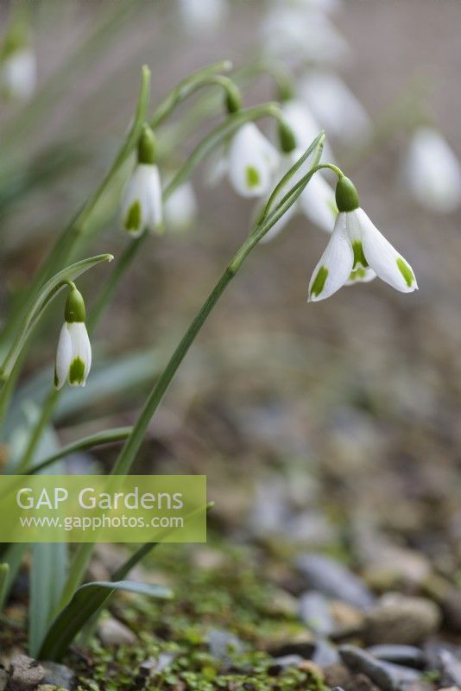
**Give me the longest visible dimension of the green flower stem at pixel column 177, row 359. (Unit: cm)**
13.4 centimeters

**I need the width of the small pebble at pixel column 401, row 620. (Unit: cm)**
1.6 centimeters

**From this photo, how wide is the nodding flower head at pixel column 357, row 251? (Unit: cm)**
2.6 centimeters

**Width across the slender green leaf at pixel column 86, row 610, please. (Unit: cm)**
0.8 centimeters

